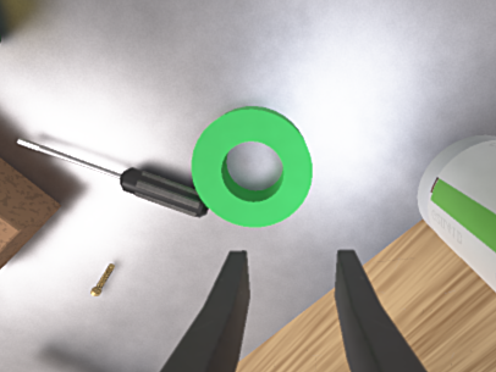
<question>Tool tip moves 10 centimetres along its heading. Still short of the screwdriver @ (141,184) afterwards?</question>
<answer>no</answer>
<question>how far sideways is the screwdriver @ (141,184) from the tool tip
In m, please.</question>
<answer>Should be 0.08 metres to the left.</answer>
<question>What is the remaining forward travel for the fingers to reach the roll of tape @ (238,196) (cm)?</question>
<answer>About 7 centimetres along the axis.</answer>
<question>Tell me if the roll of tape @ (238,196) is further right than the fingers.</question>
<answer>no</answer>
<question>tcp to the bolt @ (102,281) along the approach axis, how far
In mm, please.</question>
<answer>The bolt @ (102,281): 80 millimetres.</answer>
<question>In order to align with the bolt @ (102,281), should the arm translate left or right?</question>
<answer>Hmm, left.</answer>
